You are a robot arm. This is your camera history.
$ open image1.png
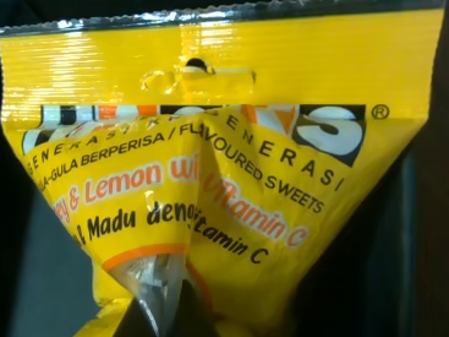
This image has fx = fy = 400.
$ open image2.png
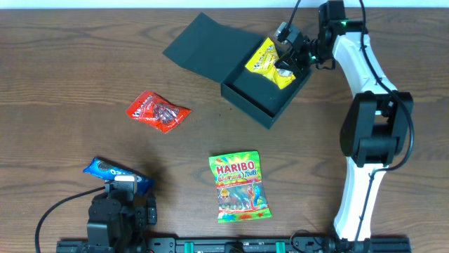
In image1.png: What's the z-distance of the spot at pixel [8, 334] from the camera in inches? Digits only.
6.9
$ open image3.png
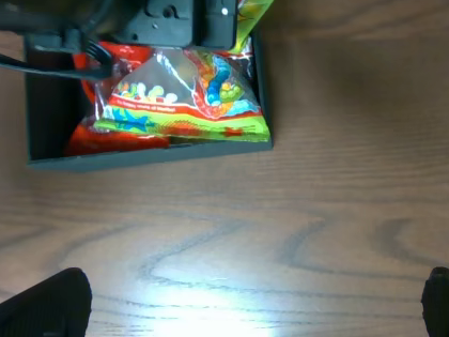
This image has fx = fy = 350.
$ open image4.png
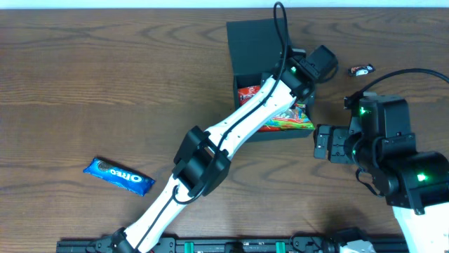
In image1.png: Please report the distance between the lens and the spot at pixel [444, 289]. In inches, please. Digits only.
6.6
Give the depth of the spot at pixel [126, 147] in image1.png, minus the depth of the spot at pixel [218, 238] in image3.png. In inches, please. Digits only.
-9.8
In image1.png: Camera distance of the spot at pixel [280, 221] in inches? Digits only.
3.8
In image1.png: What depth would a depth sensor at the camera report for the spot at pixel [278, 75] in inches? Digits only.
3.8
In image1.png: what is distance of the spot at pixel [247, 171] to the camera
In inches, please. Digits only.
3.7
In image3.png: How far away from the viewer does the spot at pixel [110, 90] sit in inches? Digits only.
11.6
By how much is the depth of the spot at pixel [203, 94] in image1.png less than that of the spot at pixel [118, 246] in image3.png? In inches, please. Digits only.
10.2
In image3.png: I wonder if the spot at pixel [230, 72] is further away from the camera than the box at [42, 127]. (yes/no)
No.
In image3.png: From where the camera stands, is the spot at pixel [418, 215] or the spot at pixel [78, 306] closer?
spot at pixel [78, 306]
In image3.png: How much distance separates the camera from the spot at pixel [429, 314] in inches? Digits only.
3.4
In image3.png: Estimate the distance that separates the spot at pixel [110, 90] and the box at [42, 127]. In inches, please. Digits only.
2.7
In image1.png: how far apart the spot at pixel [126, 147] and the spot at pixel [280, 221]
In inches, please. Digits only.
1.6
